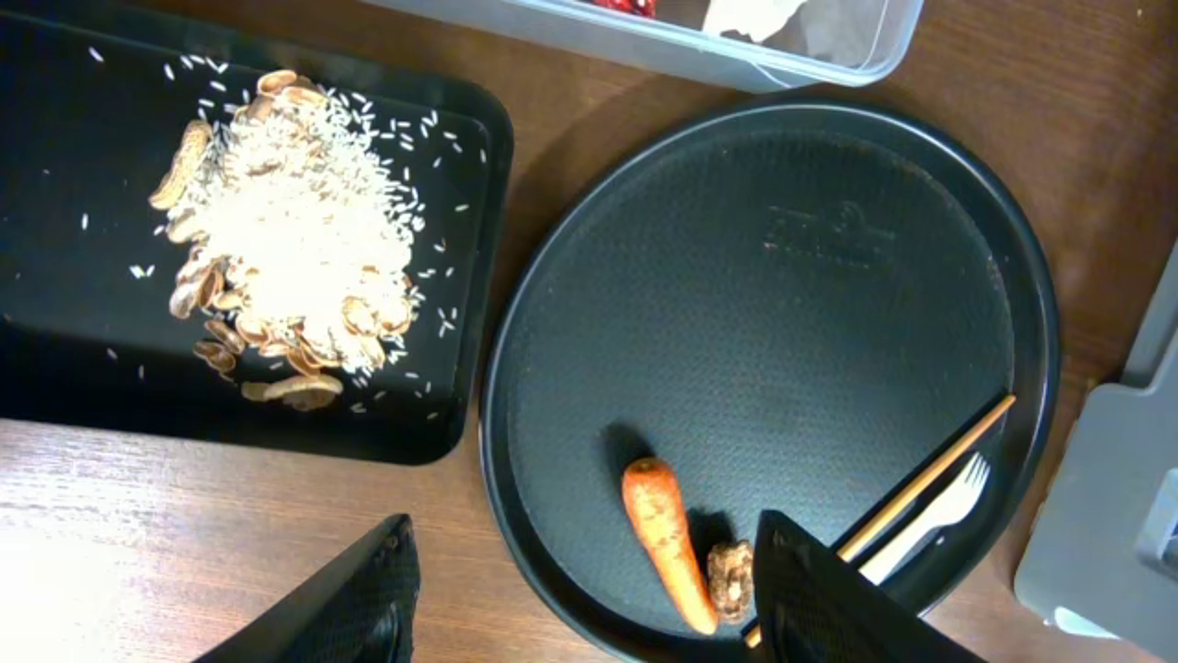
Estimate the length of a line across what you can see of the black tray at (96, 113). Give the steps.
Actual size ≈ 19.3 cm
Edge pixels: (214, 439), (261, 40)
Size in pixels = √((261 − 214)² + (439 − 40)²) = 402 px
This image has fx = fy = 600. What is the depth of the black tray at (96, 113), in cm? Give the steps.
Depth = focal length × actual size ÷ size in pixels = 600 × 19.3 ÷ 402 = 28.8 cm
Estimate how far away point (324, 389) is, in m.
0.32
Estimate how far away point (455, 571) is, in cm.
35.9
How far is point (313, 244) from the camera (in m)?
0.29
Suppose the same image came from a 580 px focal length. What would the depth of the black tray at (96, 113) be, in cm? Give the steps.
Depth = focal length × actual size ÷ size in pixels = 580 × 19.3 ÷ 402 = 27.8 cm
